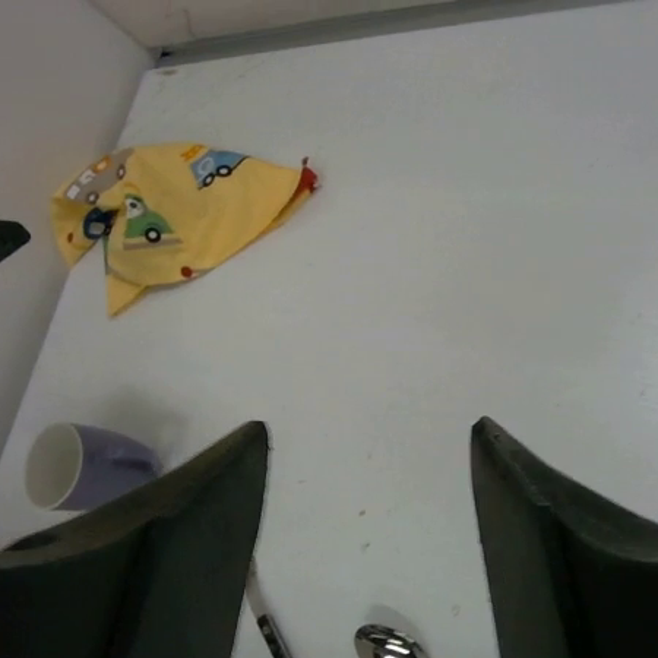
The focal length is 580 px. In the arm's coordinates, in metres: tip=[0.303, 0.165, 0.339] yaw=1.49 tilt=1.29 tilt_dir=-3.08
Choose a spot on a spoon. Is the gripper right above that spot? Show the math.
Spoon: at (391, 654)
Spot straight below the gripper: (581, 525)
Error right in the picture ≈ -0.144 m
Error up in the picture ≈ -0.085 m
Picture right, in the arm's axes = (cos(yaw), sin(yaw)) = (cos(1.49), sin(1.49)) = (0.081, 0.997)
Picture up, in the arm's axes = (-sin(yaw), cos(yaw)) = (-0.997, 0.081)
Move = error right * picture right + error up * picture up = -0.144 * (0.081, 0.997) + (-0.085) * (-0.997, 0.081) = (0.073, -0.150) m
Target = tip + move = (0.303, 0.165) + (0.073, -0.150) = (0.376, 0.015) m
Distance to move = sqrt(0.073^2 + (-0.150)^2) = 0.167 m
Lined up (within 0.02 m)? 0.167 >= 0.02, so no
